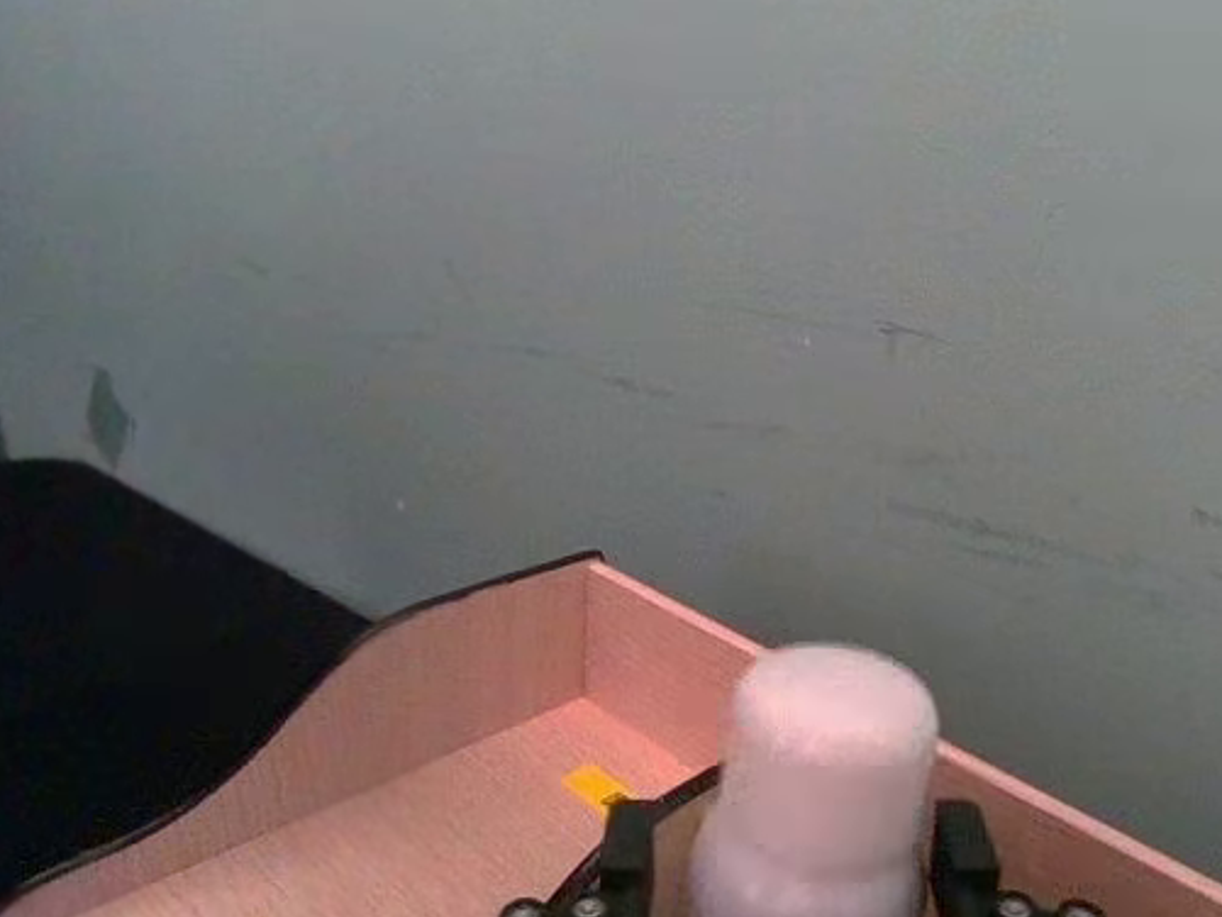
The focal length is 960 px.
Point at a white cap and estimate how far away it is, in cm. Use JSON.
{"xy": [835, 727], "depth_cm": 15.5}
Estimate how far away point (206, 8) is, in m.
0.484
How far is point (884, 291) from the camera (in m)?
0.317
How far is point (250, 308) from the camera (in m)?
0.546
